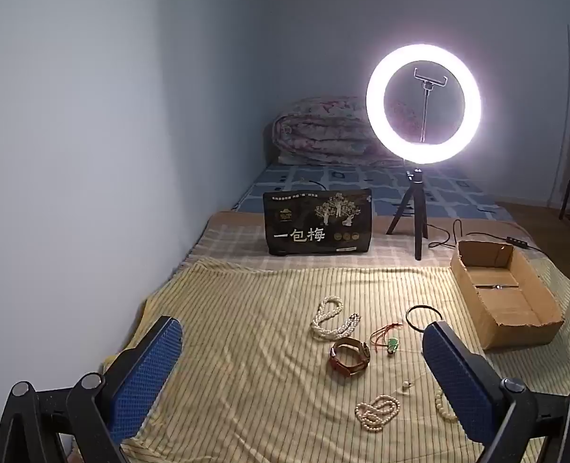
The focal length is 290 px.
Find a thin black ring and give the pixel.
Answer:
(423,316)

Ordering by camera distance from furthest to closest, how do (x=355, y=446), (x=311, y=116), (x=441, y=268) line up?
(x=311, y=116)
(x=441, y=268)
(x=355, y=446)

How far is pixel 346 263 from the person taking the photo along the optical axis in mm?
621

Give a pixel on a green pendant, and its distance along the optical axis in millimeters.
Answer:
(391, 342), 411 millimeters

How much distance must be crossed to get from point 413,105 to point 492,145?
0.68m

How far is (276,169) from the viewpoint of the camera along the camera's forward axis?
1.35 meters

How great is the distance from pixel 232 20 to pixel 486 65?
1664mm

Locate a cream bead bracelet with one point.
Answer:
(445, 404)

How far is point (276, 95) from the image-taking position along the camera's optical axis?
1564 millimetres

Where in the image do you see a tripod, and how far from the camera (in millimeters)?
[419,211], 617 millimeters

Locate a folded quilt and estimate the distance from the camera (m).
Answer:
(322, 131), 1.306 m

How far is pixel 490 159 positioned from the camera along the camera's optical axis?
1.66 m

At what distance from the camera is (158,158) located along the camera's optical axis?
1.785ft

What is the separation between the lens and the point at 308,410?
328mm

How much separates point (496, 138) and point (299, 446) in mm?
2165

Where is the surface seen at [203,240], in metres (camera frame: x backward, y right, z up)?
(-0.729, -0.209, -0.022)

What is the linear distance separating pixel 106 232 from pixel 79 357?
0.20m

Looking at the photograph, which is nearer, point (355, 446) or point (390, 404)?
point (355, 446)

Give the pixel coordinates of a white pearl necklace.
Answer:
(330,320)

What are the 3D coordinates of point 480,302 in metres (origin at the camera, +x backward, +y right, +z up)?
(-0.388, 0.318, -0.116)

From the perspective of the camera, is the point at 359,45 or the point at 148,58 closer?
the point at 148,58

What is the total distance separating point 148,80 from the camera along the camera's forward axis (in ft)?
1.52

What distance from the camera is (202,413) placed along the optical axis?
322 millimetres
